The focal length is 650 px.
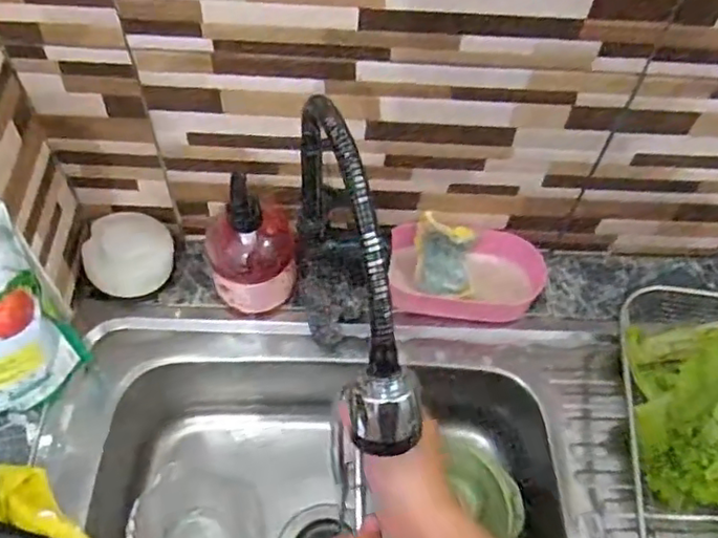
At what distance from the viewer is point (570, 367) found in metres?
0.696

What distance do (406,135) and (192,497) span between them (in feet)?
1.426

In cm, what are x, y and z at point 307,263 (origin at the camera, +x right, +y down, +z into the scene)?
(-5.0, -0.4, 64.1)

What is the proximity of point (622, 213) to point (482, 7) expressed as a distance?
296mm

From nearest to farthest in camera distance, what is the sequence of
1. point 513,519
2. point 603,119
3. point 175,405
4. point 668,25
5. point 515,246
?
point 668,25, point 603,119, point 513,519, point 515,246, point 175,405

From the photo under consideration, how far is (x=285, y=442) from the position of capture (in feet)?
2.420

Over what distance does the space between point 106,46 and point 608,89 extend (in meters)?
0.396

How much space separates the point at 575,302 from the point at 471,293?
11.1cm

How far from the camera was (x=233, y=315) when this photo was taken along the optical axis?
0.679 m

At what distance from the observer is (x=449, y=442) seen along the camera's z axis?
0.662 meters

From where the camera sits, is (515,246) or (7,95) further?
(515,246)

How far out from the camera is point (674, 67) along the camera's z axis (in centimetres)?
51.0

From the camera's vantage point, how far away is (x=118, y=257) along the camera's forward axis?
628 millimetres

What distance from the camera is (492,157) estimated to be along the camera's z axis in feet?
1.983

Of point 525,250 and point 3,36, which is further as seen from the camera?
point 525,250

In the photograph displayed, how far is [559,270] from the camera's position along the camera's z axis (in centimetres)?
71.4

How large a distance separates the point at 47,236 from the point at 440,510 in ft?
1.382

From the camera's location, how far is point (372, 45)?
50.1 cm

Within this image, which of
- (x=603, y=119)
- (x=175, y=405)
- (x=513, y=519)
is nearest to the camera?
(x=603, y=119)

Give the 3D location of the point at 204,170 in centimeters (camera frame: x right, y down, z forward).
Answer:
(-14.5, -9.1, 61.7)

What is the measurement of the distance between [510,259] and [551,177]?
0.099 metres

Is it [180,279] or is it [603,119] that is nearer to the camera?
[603,119]

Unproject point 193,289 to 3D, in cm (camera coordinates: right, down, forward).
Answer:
(-17.2, 2.3, 67.8)
